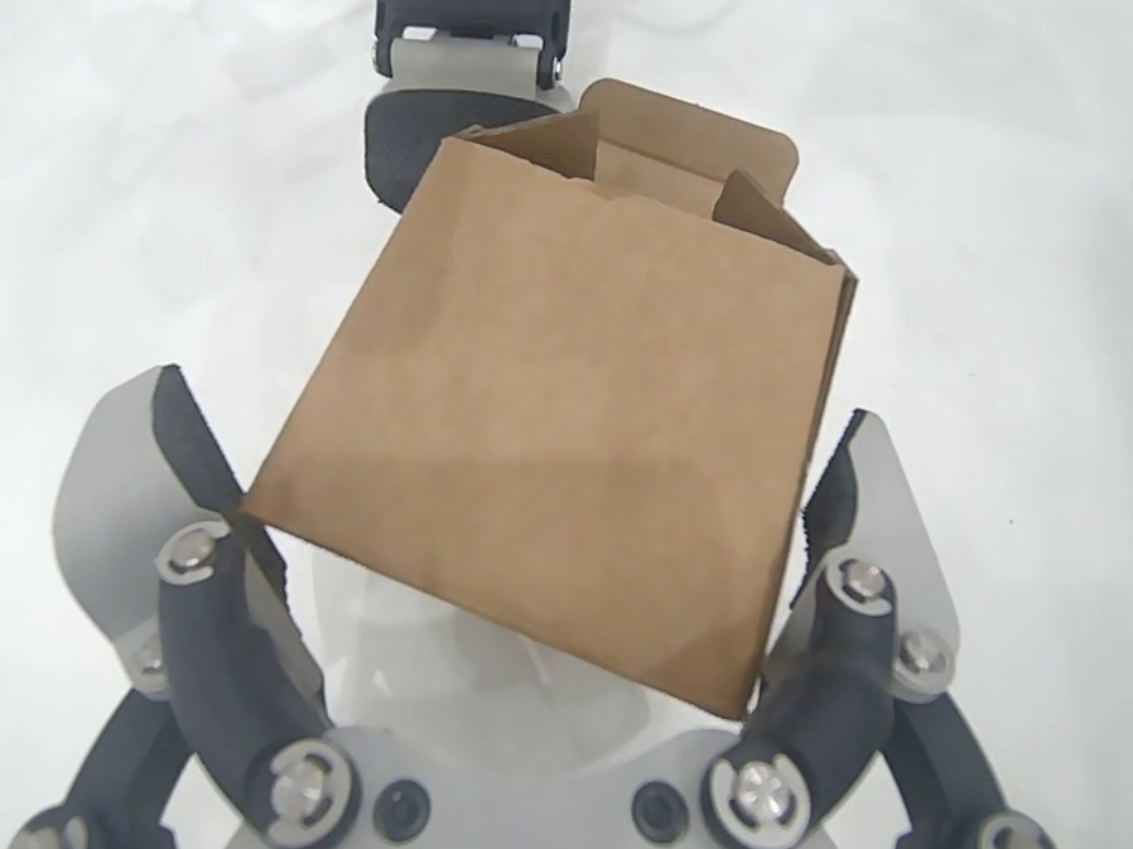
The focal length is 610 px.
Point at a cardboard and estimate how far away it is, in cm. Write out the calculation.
Position in the image: (555, 419)
Opposite edges: (373, 268), (810, 450)
Size in pixels = sqrt((810 - 373)^2 + (450 - 268)^2) = 473 px
Real size: about 8.3 cm
Distance = focal length * real size / size in pixels = 610 * 8.3 / 473 = 10.7 cm
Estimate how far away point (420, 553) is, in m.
0.096
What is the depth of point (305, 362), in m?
0.188
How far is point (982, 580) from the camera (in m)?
0.169
